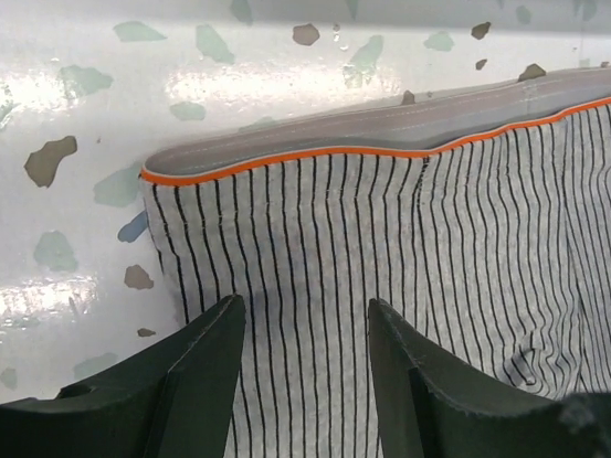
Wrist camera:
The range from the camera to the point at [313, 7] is 16.1 centimetres.
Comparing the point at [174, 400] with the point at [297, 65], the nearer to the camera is the point at [174, 400].
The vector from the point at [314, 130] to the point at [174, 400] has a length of 11.7 centimetres.
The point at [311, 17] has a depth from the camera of 16.1 centimetres.
